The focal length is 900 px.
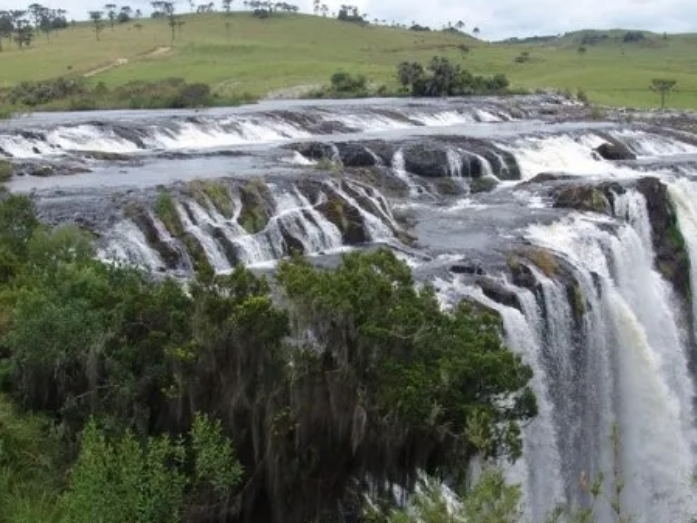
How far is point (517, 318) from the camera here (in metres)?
17.3

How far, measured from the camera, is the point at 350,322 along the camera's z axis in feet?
35.3

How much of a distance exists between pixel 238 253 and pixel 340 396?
32.4ft

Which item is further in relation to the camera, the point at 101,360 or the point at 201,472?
the point at 101,360

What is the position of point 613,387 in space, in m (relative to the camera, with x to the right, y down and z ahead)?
(6.02, 2.85, 20.22)

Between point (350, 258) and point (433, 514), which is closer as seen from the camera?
point (433, 514)

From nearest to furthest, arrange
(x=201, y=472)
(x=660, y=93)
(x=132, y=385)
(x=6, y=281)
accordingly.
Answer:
(x=201, y=472) < (x=132, y=385) < (x=6, y=281) < (x=660, y=93)

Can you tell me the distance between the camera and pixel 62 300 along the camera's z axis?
11886 millimetres

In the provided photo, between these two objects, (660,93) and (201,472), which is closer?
(201,472)

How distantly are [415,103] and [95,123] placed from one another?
25.3m

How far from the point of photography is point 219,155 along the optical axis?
105ft

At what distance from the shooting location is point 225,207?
858 inches

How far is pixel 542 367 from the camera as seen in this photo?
1749 centimetres

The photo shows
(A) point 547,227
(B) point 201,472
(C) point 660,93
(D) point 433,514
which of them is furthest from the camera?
(C) point 660,93

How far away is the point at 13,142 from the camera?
1323 inches

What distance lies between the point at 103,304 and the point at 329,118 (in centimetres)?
3432

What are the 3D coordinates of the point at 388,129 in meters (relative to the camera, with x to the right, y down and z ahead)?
(2.00, -6.52, 43.95)

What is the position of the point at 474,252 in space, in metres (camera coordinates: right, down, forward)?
(2.90, -0.22, 20.58)

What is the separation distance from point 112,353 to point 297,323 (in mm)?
2322

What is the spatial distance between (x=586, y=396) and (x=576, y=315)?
1.73 m

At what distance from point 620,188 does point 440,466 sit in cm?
1772

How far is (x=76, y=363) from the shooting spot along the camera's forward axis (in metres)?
11.3

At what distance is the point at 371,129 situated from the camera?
44039 mm
